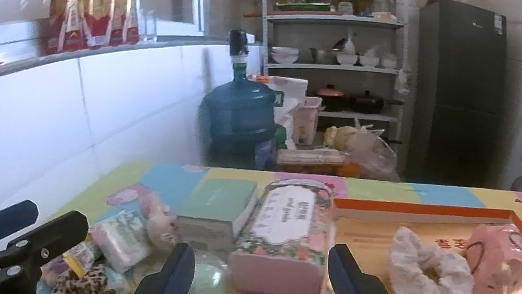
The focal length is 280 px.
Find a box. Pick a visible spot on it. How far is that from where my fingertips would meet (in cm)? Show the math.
Where the fingertips would meet: pixel (265, 252), depth: about 12.9 cm
Box: pixel (215, 212), depth: about 28.0 cm
Ahead = object depth - fingertip depth = 28.0 - 12.9 = 15.1 cm
Right of the fingertips: about -5.0 cm
Down from the fingertips: about 0.1 cm
Total distance = sqrt(ahead^2 + right^2 + down^2) = sqrt(15.1^2 + (-5.0)^2 + 0.1^2) = 15.9 cm
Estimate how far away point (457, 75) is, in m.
1.407
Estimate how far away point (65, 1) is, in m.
0.347
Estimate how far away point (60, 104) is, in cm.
40.7
